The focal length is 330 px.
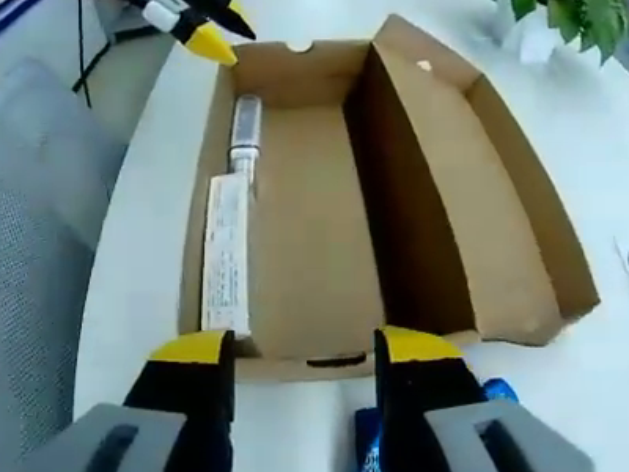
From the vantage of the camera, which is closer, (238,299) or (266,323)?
(238,299)

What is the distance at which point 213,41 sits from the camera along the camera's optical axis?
0.20 m

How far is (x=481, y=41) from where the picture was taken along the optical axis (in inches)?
19.56

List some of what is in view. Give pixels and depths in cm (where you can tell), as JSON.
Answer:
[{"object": "shoe box", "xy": [382, 192], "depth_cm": 29.0}, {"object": "clear wrapped strip", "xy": [225, 255]}, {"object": "small tube", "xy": [246, 137], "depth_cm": 29.7}]

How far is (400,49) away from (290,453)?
15.07 inches

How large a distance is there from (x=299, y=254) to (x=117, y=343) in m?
0.17

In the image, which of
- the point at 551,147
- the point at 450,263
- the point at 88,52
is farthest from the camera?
the point at 88,52

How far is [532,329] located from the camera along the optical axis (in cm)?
18.4

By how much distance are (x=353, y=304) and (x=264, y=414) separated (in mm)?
107

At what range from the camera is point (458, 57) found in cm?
31.8

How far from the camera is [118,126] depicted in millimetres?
1460

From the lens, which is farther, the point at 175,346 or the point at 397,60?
the point at 397,60

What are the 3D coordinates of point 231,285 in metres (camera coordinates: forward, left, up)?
(0.191, 0.048, -0.030)

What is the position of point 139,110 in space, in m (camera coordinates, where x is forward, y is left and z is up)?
(1.519, 0.955, 0.650)

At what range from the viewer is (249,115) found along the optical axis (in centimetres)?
31.2

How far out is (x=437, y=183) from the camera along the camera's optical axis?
203 mm

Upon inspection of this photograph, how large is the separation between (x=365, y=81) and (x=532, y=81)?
36.2cm

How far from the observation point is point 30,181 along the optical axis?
0.23 m
